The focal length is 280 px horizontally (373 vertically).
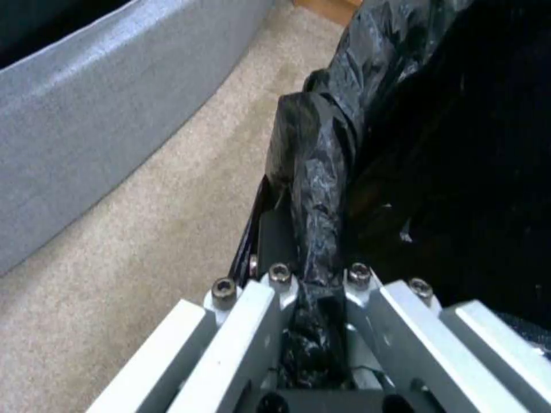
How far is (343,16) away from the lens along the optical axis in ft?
2.436

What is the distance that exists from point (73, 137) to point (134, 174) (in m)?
0.121

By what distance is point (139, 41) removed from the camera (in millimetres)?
392

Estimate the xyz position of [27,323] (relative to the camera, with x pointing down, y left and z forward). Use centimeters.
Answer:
(11.9, 33.8, 37.9)

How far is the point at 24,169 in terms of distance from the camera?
0.351 metres

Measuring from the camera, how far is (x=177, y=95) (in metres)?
0.499

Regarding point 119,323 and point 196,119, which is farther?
point 196,119

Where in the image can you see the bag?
[321,149]

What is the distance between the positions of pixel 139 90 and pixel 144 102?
0.064 feet

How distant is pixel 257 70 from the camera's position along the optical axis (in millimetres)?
644

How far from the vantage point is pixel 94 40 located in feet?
1.182

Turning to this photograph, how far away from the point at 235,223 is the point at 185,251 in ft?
0.282

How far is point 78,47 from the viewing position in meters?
0.350

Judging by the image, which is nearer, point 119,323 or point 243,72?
point 119,323

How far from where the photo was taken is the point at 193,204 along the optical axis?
0.481 meters

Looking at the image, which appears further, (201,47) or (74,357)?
(201,47)

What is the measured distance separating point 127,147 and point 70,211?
11.2 centimetres

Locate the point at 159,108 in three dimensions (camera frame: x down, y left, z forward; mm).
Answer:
(-126, 197, 474)
